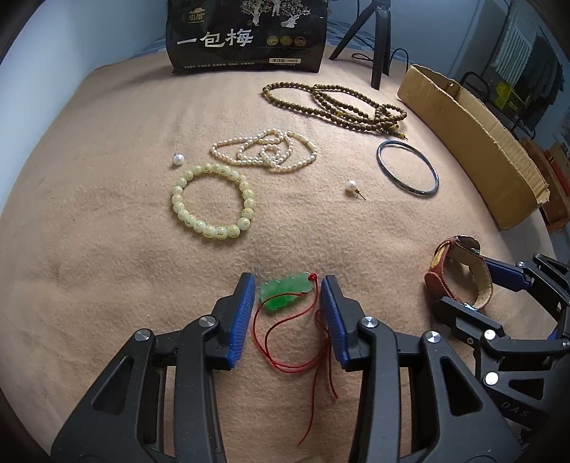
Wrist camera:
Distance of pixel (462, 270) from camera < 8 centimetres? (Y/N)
N
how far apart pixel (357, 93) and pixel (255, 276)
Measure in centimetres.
approximately 26.2 centimetres
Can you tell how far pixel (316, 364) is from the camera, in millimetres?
approximately 101 millimetres
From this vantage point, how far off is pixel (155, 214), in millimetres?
approximately 135 millimetres
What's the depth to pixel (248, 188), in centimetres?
approximately 14.9 centimetres
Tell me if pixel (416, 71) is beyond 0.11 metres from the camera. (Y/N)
Y
